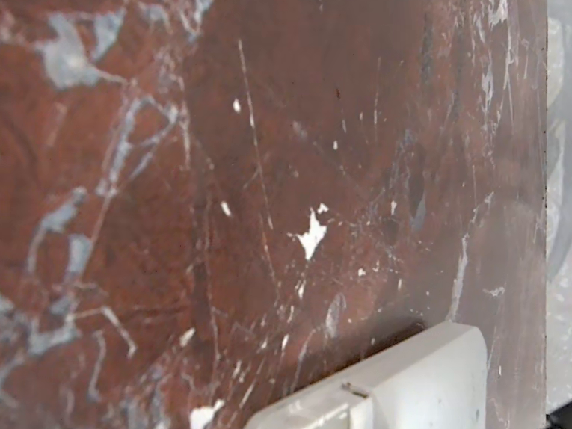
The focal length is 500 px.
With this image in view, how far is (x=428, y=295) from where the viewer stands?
0.196 meters

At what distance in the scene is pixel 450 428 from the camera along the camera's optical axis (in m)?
0.152

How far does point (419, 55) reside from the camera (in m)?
0.185

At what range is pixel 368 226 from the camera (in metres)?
0.149

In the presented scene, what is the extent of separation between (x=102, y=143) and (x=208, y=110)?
2.4 centimetres

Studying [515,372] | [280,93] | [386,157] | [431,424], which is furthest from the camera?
[515,372]

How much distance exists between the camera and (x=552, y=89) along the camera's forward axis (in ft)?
1.645

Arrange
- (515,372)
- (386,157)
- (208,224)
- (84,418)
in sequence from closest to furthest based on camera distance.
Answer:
(84,418) < (208,224) < (386,157) < (515,372)

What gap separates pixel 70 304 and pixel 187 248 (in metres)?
0.024

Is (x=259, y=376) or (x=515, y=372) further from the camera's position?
(x=515, y=372)

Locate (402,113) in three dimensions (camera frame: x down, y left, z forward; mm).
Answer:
(-30, -37, 172)

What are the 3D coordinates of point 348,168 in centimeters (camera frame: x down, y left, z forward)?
(-1.1, -1.6, 13.7)

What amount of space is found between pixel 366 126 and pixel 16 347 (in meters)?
0.111

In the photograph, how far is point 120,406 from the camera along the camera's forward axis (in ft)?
0.239

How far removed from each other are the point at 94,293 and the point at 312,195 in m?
0.064

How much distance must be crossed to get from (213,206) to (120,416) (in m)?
0.037

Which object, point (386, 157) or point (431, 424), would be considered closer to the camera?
point (431, 424)

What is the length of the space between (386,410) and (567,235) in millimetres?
472

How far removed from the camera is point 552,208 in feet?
1.696

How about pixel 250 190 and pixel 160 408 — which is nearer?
pixel 160 408

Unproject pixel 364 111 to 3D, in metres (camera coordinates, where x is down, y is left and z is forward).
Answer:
(-0.026, -0.021, 0.146)

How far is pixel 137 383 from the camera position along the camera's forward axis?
0.076m

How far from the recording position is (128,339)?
0.075 m
